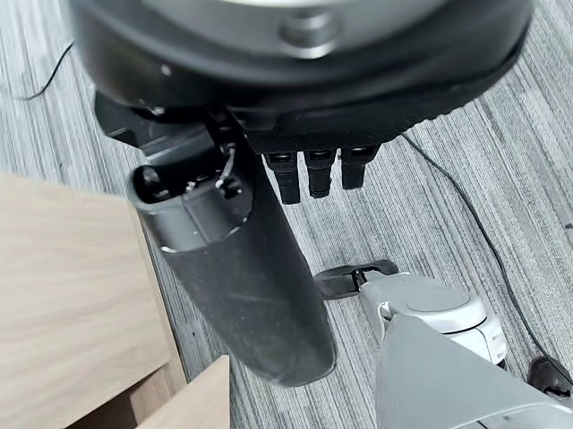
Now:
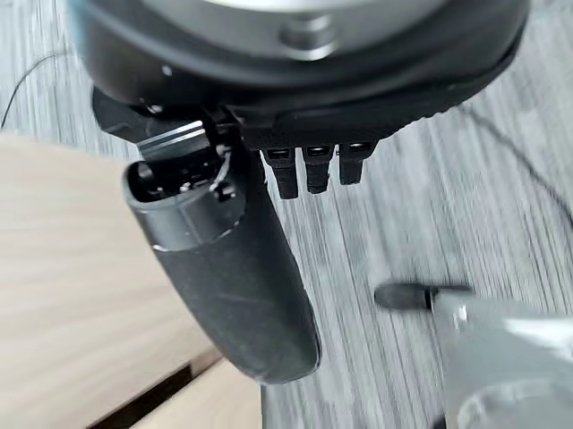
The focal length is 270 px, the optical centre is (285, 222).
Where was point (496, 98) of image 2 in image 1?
hidden
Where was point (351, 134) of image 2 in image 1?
on the gripper
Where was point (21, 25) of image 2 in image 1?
out of view
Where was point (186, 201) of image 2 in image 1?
moved
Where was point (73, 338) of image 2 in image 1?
out of view
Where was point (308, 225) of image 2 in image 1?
hidden
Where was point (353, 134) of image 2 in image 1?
on the gripper
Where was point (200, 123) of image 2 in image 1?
on the gripper
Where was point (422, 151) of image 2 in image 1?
hidden
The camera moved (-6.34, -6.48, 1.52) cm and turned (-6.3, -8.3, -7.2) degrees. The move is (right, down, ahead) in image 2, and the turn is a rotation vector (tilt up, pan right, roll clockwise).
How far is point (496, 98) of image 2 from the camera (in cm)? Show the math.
Match in image 1: hidden, so can't triangulate
Depth by eye ≈ 56.5 cm
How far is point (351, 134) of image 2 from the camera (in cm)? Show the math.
Match in image 1: it moves with the camera, so can't triangulate
Depth by eye ≈ 7.3 cm
